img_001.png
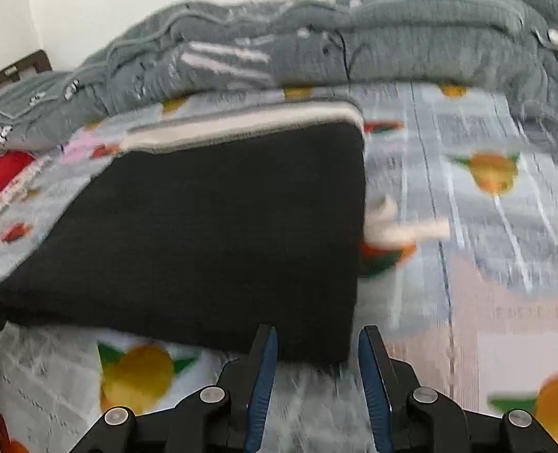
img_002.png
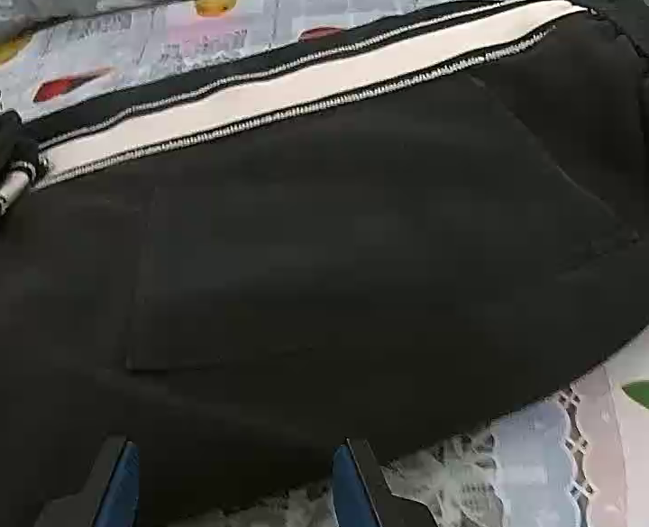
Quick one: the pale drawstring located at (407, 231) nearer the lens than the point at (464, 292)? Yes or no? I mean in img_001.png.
no
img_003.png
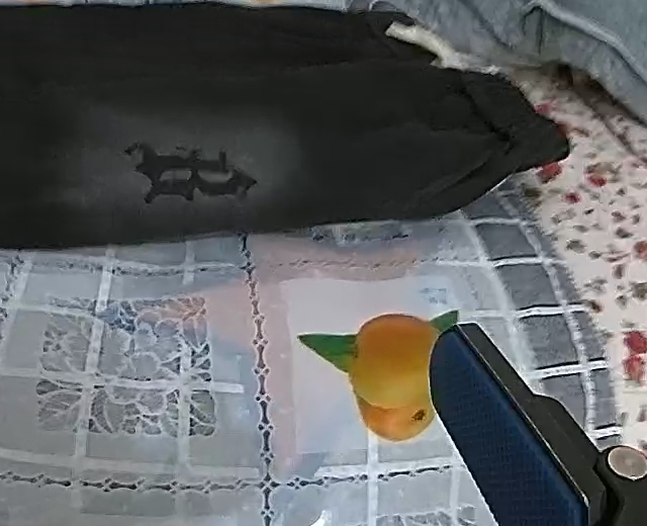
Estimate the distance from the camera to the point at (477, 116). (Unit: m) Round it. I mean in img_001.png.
about 0.37 metres
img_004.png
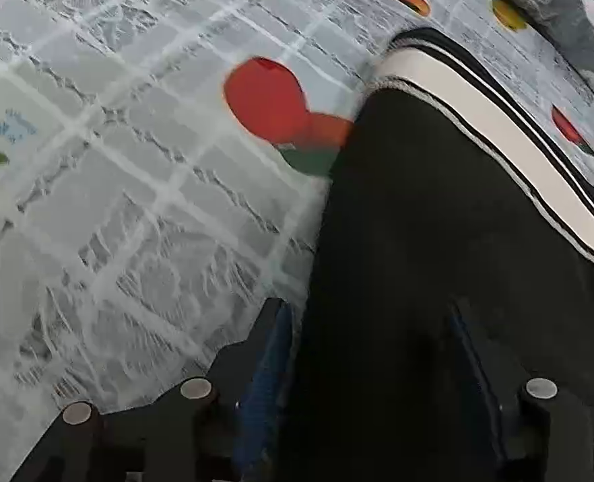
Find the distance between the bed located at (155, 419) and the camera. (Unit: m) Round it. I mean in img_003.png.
about 0.26 metres
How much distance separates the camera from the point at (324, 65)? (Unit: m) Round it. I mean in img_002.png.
about 0.30 metres
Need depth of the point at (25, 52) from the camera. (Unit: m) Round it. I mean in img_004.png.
about 0.12 metres
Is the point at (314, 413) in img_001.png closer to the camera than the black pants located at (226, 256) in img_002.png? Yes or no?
yes
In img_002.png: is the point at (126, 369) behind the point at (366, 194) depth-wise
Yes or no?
no
